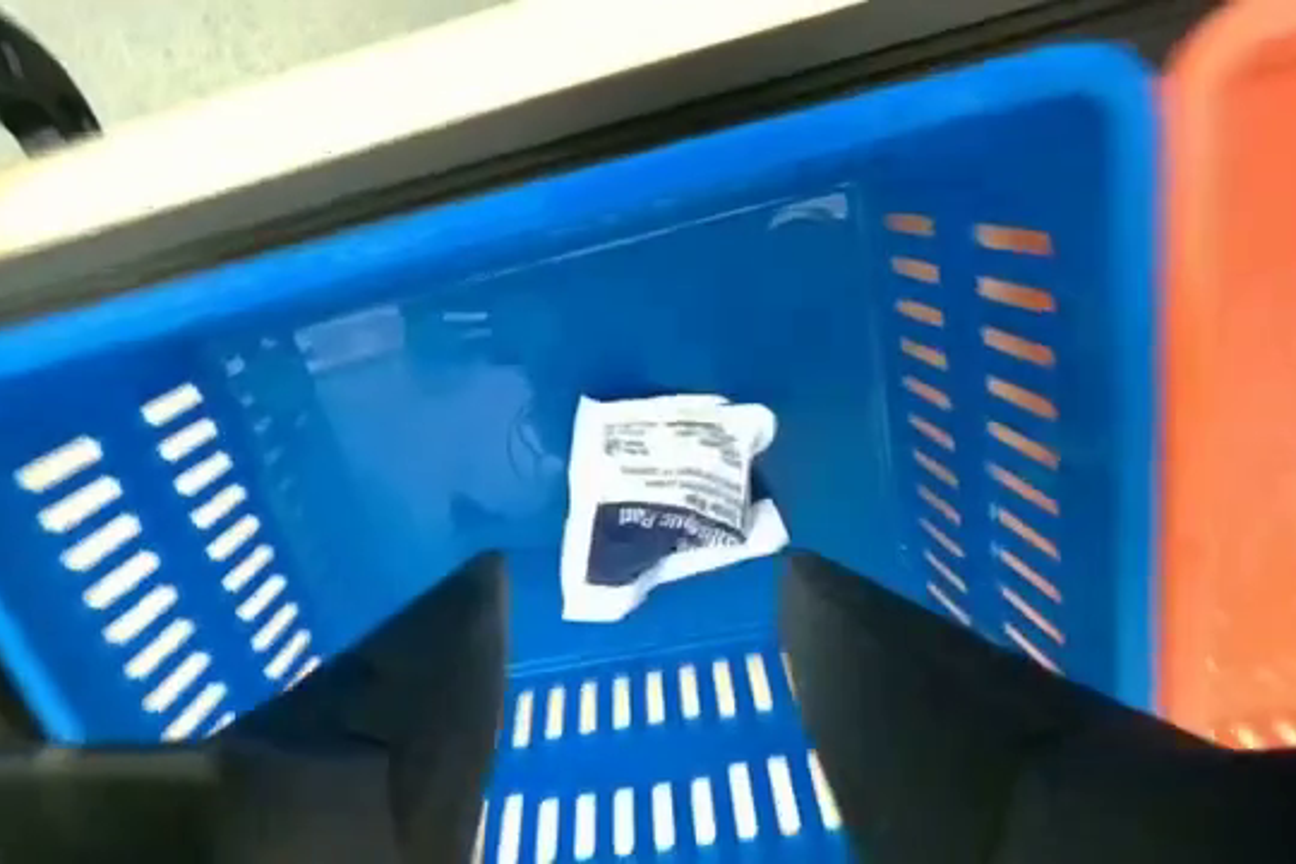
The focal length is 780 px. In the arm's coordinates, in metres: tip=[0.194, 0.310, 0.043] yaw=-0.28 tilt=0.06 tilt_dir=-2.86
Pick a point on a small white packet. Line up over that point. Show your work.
Small white packet: pixel (670, 519)
Where the gripper would land: (633, 470)
Error right in the picture ≈ 0.008 m
Error up in the picture ≈ -0.009 m
Picture right, in the arm's axes = (cos(yaw), sin(yaw)) = (cos(-0.28), sin(-0.28)) = (0.961, -0.276)
Picture up, in the arm's axes = (-sin(yaw), cos(yaw)) = (0.276, 0.961)
Move = error right · picture right + error up · picture up = 0.008 · (0.961, -0.276) + (-0.009) · (0.276, 0.961) = (0.005, -0.011) m
New position = tip + move = (0.194, 0.310) + (0.005, -0.011) = (0.199, 0.299) m
Length of the move = √(0.005² + (-0.011)²) = 0.012 m
Lined up to begin with (within 0.02 m)? 0.012 < 0.02, so yes
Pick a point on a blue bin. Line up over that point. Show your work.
Blue bin: pixel (202, 464)
Where the gripper would land: (633, 470)
Error right in the picture ≈ -0.079 m
Error up in the picture ≈ 0.001 m
Picture right, in the arm's axes = (cos(yaw), sin(yaw)) = (cos(-0.28), sin(-0.28)) = (0.961, -0.276)
Picture up, in the arm's axes = (-sin(yaw), cos(yaw)) = (0.276, 0.961)
Move = error right · picture right + error up · picture up = -0.079 · (0.961, -0.276) + 0.001 · (0.276, 0.961) = (-0.076, 0.023) m
New position = tip + move = (0.194, 0.310) + (-0.076, 0.023) = (0.118, 0.333) m
Length of the move = √((-0.076)² + 0.023²) = 0.079 m
Lined up to begin with (within 0.02 m)? 0.079 ≥ 0.02, so no
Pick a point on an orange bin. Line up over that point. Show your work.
Orange bin: pixel (1246, 87)
Where the gripper would land: (633, 470)
Error right in the picture ≈ 0.056 m
Error up in the picture ≈ 0.062 m
Picture right, in the arm's axes = (cos(yaw), sin(yaw)) = (cos(-0.28), sin(-0.28)) = (0.961, -0.276)
Picture up, in the arm's axes = (-sin(yaw), cos(yaw)) = (0.276, 0.961)
Move = error right · picture right + error up · picture up = 0.056 · (0.961, -0.276) + 0.062 · (0.276, 0.961) = (0.071, 0.044) m
New position = tip + move = (0.194, 0.310) + (0.071, 0.044) = (0.265, 0.354) m
Length of the move = √(0.071² + 0.044²) = 0.084 m
Lined up to begin with (within 0.02 m)? 0.084 ≥ 0.02, so no
